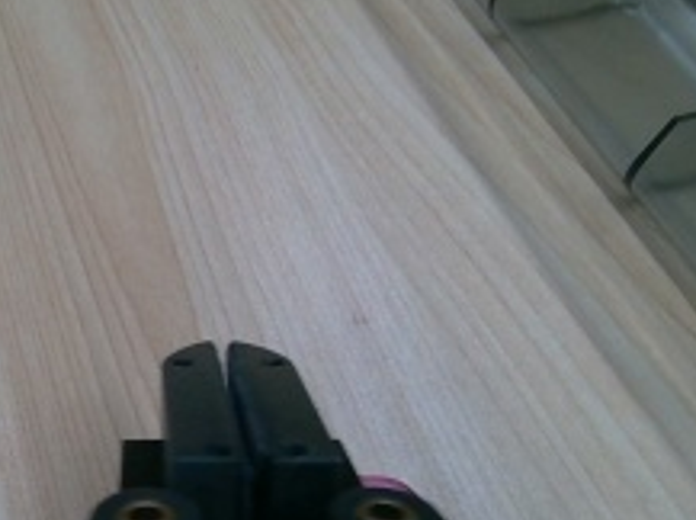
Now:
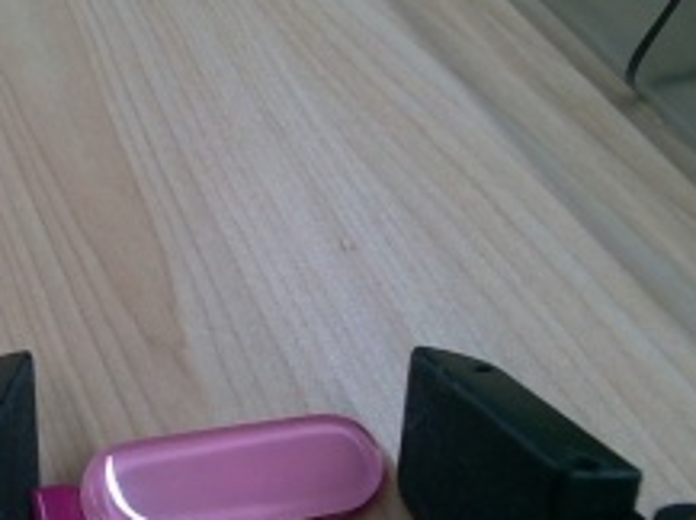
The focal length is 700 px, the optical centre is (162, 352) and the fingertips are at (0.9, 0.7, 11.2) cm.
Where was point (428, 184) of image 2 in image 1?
[437, 267]
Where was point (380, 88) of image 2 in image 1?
[401, 170]
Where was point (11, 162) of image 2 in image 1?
[61, 214]
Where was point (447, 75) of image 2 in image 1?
[463, 162]
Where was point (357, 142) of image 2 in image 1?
[376, 221]
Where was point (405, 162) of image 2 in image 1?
[418, 243]
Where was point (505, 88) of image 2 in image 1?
[514, 180]
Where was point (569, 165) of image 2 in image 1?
[565, 258]
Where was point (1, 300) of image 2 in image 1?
[46, 345]
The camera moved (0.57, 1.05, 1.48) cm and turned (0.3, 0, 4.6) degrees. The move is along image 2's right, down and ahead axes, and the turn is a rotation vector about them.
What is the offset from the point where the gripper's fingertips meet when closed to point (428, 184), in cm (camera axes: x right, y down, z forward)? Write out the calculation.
Match in image 1: (437, 267)
Lens distortion: small
Without the rotation = (437, 267) rotated by (-0.3, 0, -4.6) degrees = (429, 249)
Shift in y = 249 − 184 = 65 px
Pixels from centre = 249 − 352 = -103 px
Depth = (focal length × move down − pixels from centre × move ahead) / shift = (700 × 1.05 − (-103) × 1.48) / 65 = (735 − (-152.44)) / 65 = 887.44 / 65 = 13.7 cm
Right of the camera = (x − centre x) × depth / focal length = (428 − 162) × 13.7 / 700 = 5.2 cm
Down from the camera = (y − centre y) × depth / focal length = (184 − 352) × 13.7 / 700 = -3.3 cm
Offset = (right, down, depth) − fingertips = (5.2, -3.3, 13.7) − (0.9, 0.7, 11.2) = (4.3, -4.0, 2.5) cm
Between the fingers? no
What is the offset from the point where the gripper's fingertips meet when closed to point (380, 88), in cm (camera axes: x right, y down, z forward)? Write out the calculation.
Match in image 1: (401, 170)
Lens distortion: small
Without the rotation = (401, 170) rotated by (-0.3, 0, -4.6) degrees = (385, 155)
Shift in y = 155 − 88 = 67 px
Pixels from centre = 155 − 352 = -197 px
Depth = (focal length × move down − pixels from centre × move ahead) / shift = (700 × 1.05 − (-197) × 1.48) / 67 = (735 − (-291.56)) / 67 = 1026.56 / 67 = 15.3 cm
Right of the camera = (x − centre x) × depth / focal length = (380 − 162) × 15.3 / 700 = 4.8 cm
Down from the camera = (y − centre y) × depth / focal length = (88 − 352) × 15.3 / 700 = -5.8 cm
Offset = (right, down, depth) − fingertips = (4.8, -5.8, 15.3) − (0.9, 0.7, 11.2) = (3.9, -6.5, 4.1) cm
Between the fingers? no
